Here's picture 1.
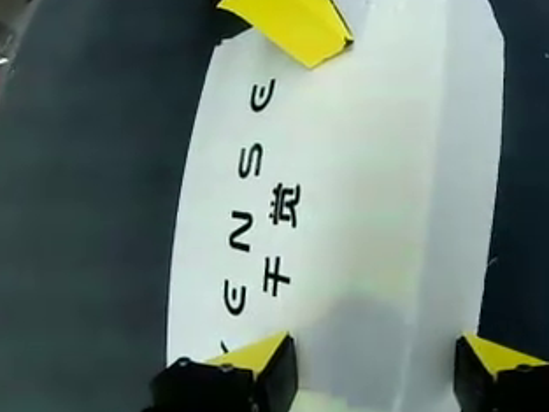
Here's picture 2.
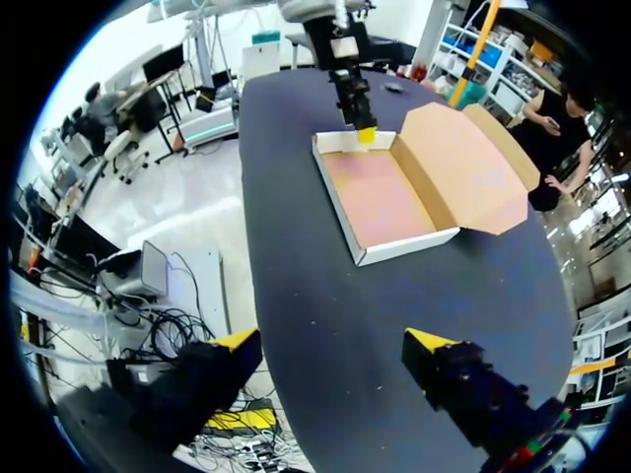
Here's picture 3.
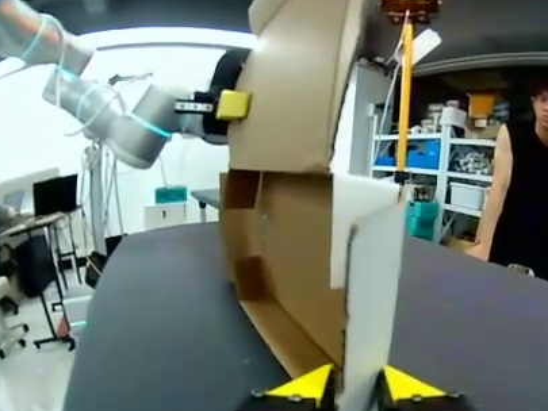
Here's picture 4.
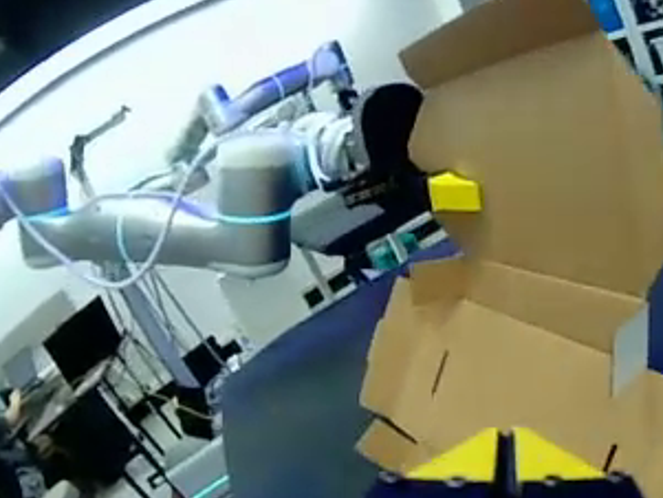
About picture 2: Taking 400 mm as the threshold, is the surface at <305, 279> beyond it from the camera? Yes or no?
no

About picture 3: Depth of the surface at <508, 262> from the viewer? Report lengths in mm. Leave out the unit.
898

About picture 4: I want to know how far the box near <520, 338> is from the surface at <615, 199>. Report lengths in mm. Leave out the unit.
139

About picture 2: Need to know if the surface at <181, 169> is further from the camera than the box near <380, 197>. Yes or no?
yes

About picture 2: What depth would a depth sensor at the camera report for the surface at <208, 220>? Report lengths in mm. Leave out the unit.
1061

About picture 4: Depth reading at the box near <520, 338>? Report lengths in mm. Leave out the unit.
301

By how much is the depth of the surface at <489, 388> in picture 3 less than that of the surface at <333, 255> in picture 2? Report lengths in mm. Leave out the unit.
112

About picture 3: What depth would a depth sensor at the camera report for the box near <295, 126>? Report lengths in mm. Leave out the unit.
140

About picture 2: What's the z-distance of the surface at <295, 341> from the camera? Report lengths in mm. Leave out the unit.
199

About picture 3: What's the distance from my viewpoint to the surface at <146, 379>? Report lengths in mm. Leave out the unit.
174

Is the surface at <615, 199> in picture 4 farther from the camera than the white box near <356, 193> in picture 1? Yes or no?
yes

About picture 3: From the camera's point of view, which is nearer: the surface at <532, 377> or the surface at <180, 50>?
surface at <532, 377>

